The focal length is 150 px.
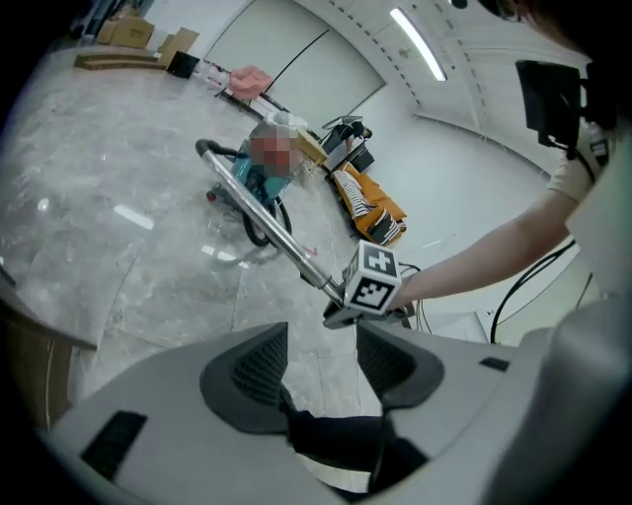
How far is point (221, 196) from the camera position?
68.5 centimetres

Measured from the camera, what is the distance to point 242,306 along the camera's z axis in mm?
535

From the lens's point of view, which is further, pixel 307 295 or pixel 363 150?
pixel 363 150

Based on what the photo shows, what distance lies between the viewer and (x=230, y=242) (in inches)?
25.70

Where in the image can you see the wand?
(266,212)

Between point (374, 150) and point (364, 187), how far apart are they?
1709 millimetres

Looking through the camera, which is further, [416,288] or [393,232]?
[393,232]

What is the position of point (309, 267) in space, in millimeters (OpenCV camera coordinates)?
(-17, 30, 273)

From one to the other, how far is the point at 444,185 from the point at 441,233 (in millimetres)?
814

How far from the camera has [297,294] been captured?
772mm

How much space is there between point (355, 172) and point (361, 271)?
9.956 ft

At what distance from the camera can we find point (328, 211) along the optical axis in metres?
1.871

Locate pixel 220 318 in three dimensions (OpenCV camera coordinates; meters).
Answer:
(-0.348, 0.238, 0.450)

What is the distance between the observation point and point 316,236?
1.286m

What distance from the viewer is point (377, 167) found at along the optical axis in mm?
2956

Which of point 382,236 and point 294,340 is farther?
point 382,236

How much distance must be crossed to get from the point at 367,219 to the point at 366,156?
2.010 metres

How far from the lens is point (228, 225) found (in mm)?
693
